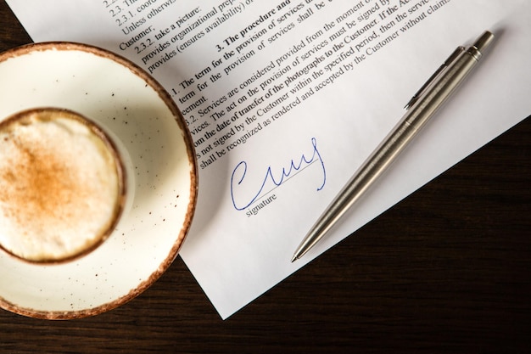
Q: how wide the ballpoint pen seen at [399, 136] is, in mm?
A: 9 millimetres
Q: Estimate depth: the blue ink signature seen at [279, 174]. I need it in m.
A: 0.342 metres
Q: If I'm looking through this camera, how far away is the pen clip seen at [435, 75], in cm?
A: 33.6 centimetres
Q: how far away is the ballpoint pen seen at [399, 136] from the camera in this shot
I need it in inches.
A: 13.1 inches
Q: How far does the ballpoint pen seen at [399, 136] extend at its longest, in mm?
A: 135 millimetres
